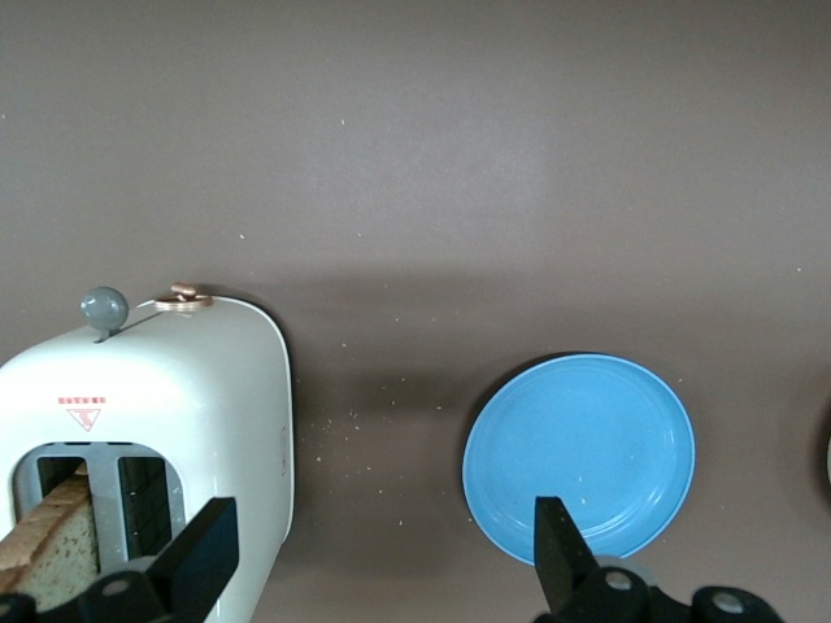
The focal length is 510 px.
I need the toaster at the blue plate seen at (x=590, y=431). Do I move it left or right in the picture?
right

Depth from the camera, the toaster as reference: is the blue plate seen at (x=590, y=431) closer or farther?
farther

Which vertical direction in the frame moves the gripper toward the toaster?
up

